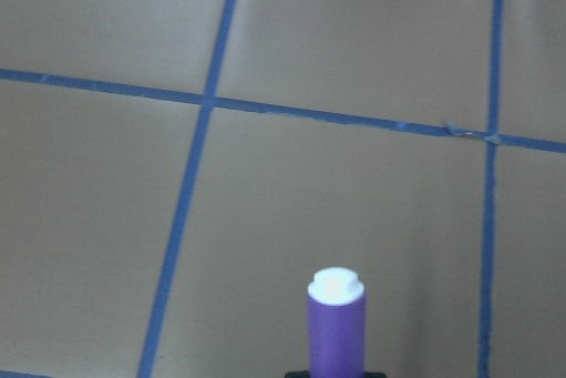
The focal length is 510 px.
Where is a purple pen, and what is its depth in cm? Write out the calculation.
Position in the image: (335, 293)
Endpoints: (310, 375), (362, 375)
Span in the image = 362 - 310 = 52 px
True span ≈ 1.5 cm
Distance = focal length · true span / span in the image = 510 · 1.5 / 52 = 14.7 cm
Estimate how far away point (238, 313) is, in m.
0.40
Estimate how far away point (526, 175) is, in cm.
45.6
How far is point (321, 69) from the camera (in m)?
0.49
